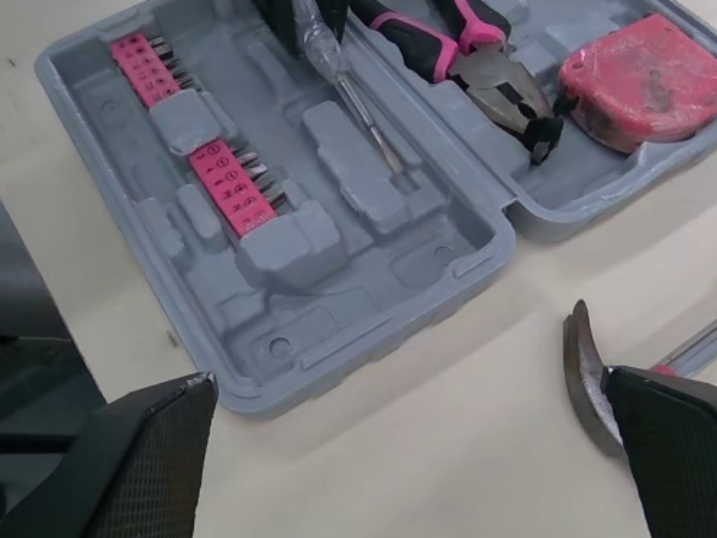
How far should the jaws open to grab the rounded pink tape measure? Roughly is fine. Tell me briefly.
About 6 cm, judging by the image.

